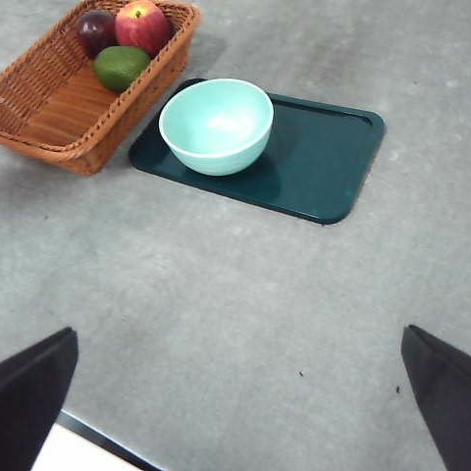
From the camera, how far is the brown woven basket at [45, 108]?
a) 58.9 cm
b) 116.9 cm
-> a
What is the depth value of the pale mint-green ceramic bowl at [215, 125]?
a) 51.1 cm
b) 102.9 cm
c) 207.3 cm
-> a
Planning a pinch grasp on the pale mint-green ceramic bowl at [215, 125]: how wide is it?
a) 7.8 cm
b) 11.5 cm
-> b
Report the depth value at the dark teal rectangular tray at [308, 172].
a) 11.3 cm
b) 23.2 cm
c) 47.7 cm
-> c
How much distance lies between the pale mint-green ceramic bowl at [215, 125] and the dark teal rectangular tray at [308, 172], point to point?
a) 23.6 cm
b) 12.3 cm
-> b
